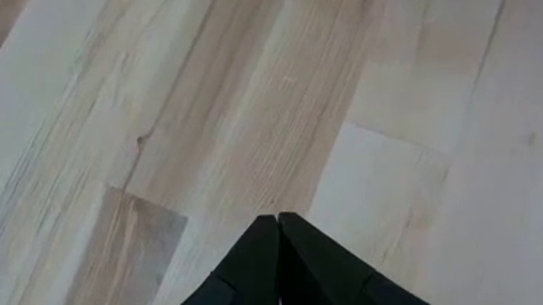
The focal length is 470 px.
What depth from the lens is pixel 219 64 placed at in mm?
213

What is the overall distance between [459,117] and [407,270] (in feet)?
0.208

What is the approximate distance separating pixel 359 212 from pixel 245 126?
59 millimetres

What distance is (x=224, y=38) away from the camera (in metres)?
0.217

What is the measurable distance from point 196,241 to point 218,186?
0.024m

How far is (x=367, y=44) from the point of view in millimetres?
207

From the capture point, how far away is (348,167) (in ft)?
0.626

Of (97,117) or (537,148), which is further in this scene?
(97,117)

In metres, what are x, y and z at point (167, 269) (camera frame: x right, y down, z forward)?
(-0.042, 0.047, 0.187)

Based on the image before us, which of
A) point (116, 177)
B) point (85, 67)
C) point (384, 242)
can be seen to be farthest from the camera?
point (85, 67)

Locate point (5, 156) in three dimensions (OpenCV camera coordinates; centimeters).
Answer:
(-12.6, 0.2, 21.2)

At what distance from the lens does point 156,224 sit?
0.633 feet

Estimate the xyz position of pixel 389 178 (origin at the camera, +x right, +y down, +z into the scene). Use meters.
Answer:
(0.045, 0.010, 0.187)

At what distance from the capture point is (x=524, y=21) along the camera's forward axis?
7.91 inches

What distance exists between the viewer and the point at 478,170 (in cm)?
18.4

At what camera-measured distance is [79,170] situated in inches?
8.08

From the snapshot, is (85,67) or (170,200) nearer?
(170,200)

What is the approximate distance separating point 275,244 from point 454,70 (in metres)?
0.142

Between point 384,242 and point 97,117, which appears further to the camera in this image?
point 97,117

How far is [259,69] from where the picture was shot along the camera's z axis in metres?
0.210

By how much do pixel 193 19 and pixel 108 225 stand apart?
0.338 feet

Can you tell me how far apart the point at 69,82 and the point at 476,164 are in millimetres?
182

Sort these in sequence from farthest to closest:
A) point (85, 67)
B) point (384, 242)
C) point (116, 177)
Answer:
point (85, 67), point (116, 177), point (384, 242)
